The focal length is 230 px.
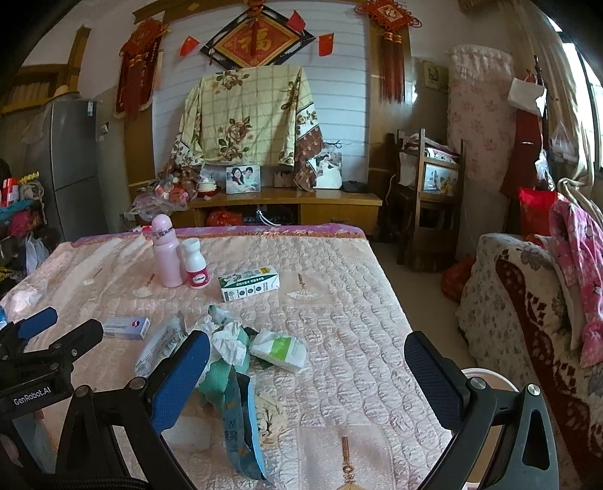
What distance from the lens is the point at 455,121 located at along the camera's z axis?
113.9cm

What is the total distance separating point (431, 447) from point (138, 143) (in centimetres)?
237.5

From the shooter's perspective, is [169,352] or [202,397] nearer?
[169,352]

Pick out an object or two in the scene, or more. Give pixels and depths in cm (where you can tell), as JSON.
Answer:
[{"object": "sofa", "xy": [528, 320]}, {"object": "green-white tissue pack", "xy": [280, 348], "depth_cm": 30.8}, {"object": "quilt", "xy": [358, 301], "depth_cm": 45.1}]

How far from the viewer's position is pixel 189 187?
141.4 cm

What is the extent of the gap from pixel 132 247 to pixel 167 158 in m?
1.274

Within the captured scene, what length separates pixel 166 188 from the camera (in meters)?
1.401

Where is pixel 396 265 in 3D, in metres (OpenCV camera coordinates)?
(0.632, -0.016, 1.496)

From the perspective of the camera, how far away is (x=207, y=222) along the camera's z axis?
1.518 metres

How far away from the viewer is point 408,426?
221mm

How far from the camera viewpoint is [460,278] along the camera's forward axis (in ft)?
3.601

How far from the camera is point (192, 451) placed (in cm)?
18.6

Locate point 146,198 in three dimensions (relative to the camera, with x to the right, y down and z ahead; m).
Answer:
(-1.112, -0.495, 1.323)

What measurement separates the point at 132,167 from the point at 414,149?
2.237 meters

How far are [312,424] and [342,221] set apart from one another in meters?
1.395

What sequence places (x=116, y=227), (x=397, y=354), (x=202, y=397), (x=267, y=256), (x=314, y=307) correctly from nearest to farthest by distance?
1. (x=202, y=397)
2. (x=397, y=354)
3. (x=314, y=307)
4. (x=267, y=256)
5. (x=116, y=227)

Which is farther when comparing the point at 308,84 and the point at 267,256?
the point at 308,84

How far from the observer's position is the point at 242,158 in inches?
58.84
